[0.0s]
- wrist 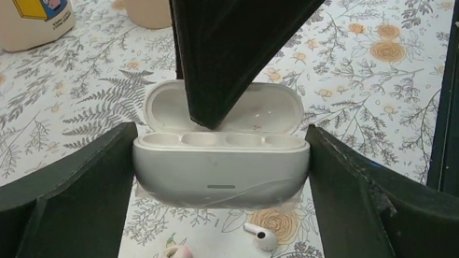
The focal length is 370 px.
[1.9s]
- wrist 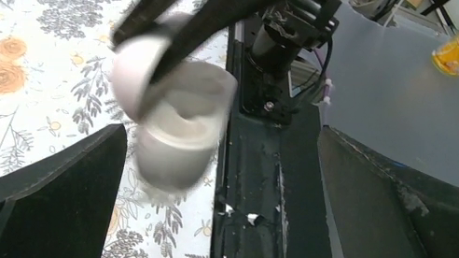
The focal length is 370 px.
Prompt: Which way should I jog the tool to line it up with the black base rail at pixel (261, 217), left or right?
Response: The black base rail at pixel (261, 217)? right.

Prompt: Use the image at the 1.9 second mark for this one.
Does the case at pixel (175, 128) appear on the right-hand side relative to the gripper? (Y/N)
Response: N

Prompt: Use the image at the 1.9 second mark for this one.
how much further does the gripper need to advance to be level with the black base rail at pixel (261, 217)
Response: 0.058 metres forward.

